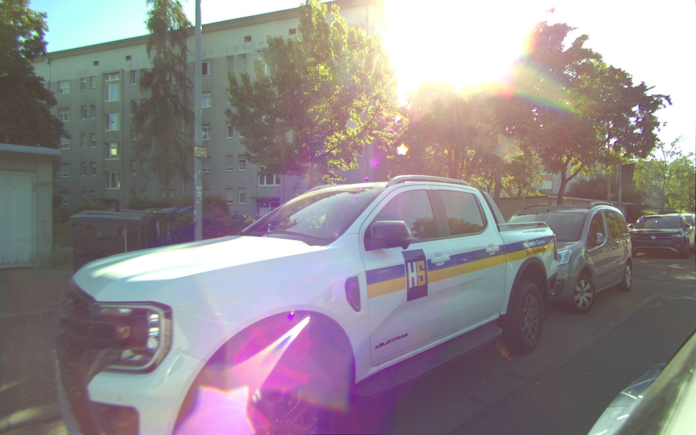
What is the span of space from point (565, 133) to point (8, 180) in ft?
60.6

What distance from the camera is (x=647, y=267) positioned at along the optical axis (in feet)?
34.7

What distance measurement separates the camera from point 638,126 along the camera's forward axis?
18.7 m

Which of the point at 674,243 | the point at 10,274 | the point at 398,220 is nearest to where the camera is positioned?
the point at 398,220

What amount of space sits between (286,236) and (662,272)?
1125cm

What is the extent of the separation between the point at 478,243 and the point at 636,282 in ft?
23.6

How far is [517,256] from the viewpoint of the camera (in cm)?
380

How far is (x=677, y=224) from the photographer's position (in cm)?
1322

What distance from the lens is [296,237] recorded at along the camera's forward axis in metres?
2.54

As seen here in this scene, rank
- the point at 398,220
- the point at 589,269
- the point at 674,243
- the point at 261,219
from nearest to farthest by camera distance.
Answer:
the point at 398,220 → the point at 261,219 → the point at 589,269 → the point at 674,243

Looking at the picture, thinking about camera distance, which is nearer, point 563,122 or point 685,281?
point 685,281

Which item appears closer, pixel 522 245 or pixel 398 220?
pixel 398 220

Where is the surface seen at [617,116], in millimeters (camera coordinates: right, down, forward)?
(14578, -4944, 19126)

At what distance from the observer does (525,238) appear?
13.0 ft

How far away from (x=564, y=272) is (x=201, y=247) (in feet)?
17.1

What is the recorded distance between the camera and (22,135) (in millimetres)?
18838

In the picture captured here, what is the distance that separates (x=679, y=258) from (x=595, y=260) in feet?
31.9

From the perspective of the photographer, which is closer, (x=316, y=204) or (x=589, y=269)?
(x=316, y=204)

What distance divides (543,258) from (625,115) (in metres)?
19.3

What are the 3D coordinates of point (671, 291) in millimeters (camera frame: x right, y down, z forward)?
(6482, 1497, 7111)

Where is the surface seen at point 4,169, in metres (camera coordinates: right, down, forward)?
(-7.97, -1.00, 8.48)

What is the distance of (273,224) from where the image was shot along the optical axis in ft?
10.2

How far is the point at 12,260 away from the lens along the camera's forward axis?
28.2 feet
